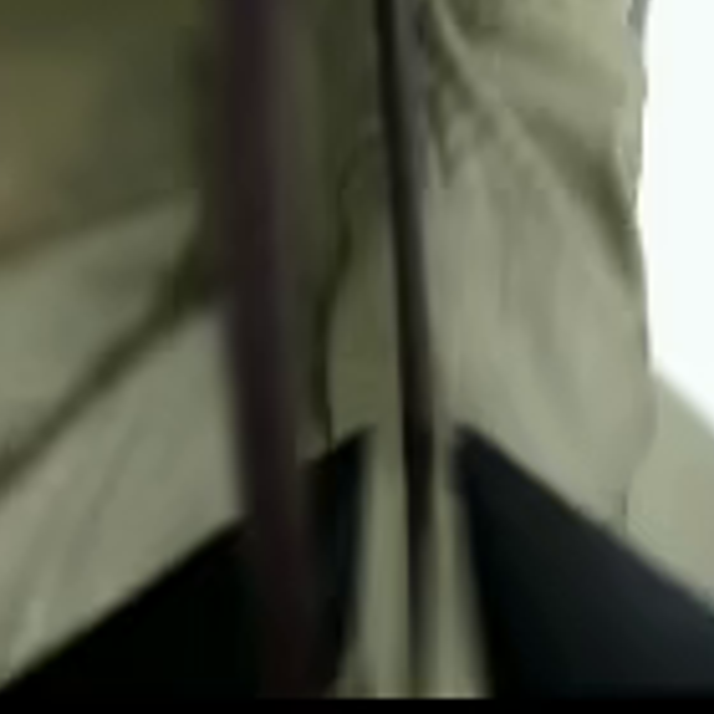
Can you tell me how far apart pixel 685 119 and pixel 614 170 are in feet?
0.201

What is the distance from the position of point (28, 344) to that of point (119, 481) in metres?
0.034

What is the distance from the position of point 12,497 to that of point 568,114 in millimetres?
154

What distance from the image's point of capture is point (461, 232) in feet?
0.848

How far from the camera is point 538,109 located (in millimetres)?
287

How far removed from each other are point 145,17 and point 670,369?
16.8cm

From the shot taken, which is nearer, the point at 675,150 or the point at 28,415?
the point at 28,415

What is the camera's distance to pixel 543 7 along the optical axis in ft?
0.960

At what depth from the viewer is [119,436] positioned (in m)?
0.246

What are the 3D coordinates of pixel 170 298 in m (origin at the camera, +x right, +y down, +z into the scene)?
(-0.039, -0.012, 0.259)

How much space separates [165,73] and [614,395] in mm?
118

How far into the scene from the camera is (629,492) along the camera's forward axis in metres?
0.279

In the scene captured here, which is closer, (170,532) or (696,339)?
(170,532)

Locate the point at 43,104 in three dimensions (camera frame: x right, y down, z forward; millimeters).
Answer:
(-66, -53, 256)

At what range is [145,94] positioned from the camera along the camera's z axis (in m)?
0.262

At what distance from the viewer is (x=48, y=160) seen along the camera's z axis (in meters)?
0.257

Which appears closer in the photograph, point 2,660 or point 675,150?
point 2,660

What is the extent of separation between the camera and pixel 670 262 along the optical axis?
1.104 feet

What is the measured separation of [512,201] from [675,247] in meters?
0.092

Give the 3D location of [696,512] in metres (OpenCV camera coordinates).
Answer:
(0.083, 0.038, 0.303)

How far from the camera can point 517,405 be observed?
248 mm
